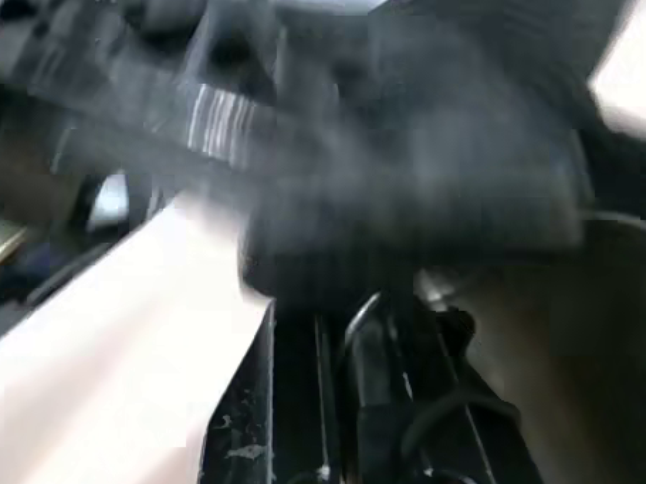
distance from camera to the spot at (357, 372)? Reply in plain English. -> The depth of the spot at (357, 372) is 2.6 inches.
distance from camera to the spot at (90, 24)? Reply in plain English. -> The depth of the spot at (90, 24) is 3.1 inches.
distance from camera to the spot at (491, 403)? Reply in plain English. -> The depth of the spot at (491, 403) is 2.5 inches.
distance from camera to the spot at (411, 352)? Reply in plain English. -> The depth of the spot at (411, 352) is 2.6 inches.
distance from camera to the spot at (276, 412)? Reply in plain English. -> The depth of the spot at (276, 412) is 2.4 inches.
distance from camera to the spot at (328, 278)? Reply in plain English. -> The depth of the spot at (328, 278) is 2.7 inches.
